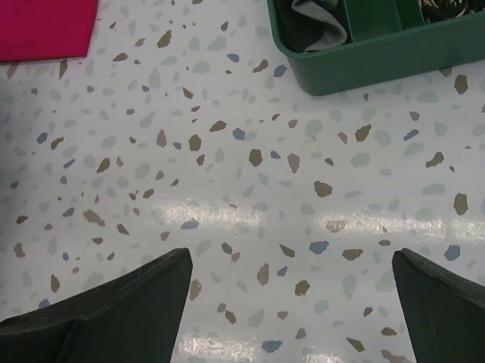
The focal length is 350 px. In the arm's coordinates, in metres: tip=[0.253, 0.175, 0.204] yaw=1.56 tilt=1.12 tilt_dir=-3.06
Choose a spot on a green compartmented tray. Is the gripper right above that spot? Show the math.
Green compartmented tray: pixel (391, 46)
Spot straight below the gripper: (332, 280)
Offset right in the image ≈ 0.060 m
Offset up in the image ≈ 0.186 m
Image right, in the arm's axes = (cos(yaw), sin(yaw)) = (cos(1.56), sin(1.56)) = (0.011, 1.000)
Image up, in the arm's axes = (-sin(yaw), cos(yaw)) = (-1.000, 0.011)
Move = offset right × image right + offset up × image up = 0.060 × (0.011, 1.000) + 0.186 × (-1.000, 0.011) = (-0.185, 0.062) m
Goal = tip + move = (0.253, 0.175) + (-0.185, 0.062) = (0.068, 0.237) m
Distance to move = √((-0.185)² + 0.062²) = 0.195 m
Lined up (within 0.02 m)? 0.195 ≥ 0.02, so no
